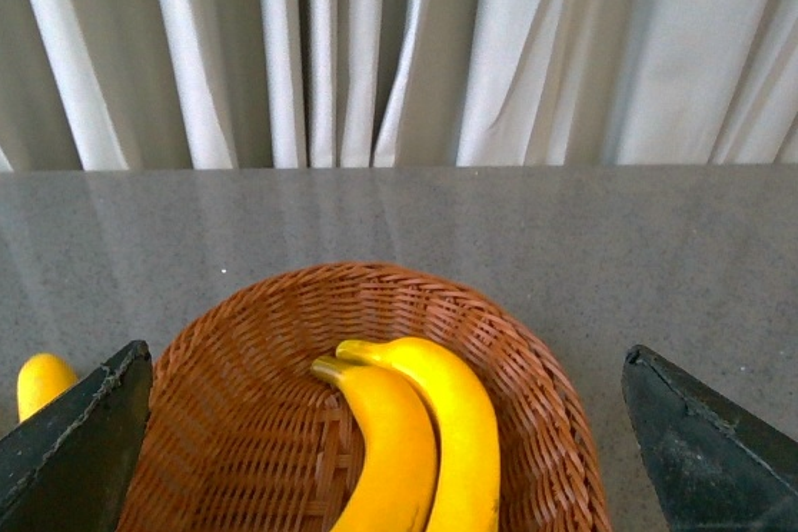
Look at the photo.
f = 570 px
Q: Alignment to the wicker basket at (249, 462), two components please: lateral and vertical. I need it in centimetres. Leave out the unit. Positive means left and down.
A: 6.2, 21.4
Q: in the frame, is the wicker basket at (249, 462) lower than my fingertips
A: yes
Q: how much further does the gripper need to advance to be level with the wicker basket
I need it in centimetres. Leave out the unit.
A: 14.4
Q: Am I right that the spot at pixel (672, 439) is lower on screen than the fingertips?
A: yes
